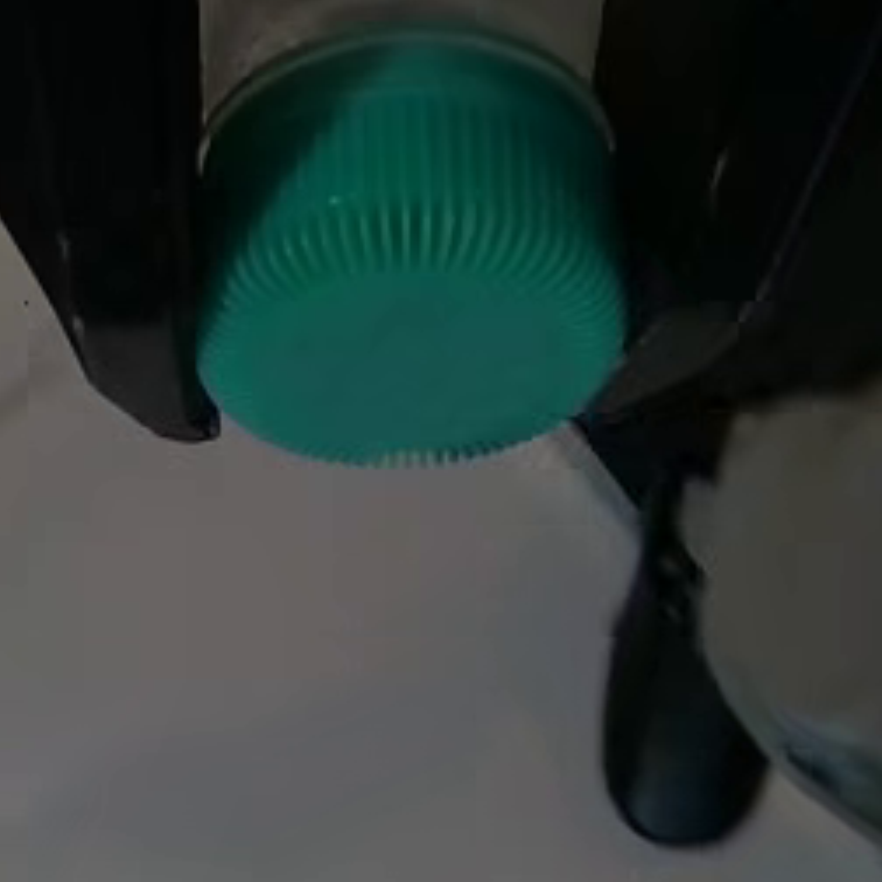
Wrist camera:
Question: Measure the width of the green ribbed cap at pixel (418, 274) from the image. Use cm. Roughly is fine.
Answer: approx. 2 cm

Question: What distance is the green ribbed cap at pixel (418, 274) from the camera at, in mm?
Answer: approx. 78 mm

